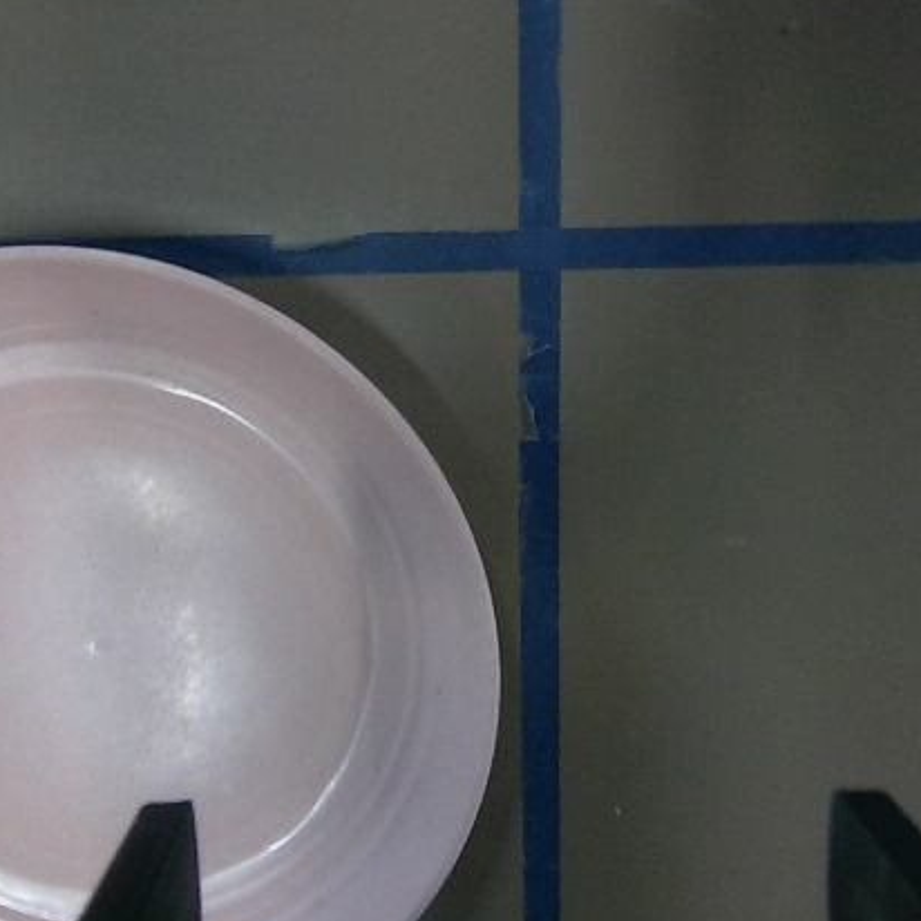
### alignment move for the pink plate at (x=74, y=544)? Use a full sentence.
Relative to where the gripper currently aims, the pink plate lies 0.097 metres to the left and 0.025 metres up.

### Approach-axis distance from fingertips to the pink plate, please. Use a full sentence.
The along-axis distance from the fingertips to the pink plate works out to 0.091 metres.

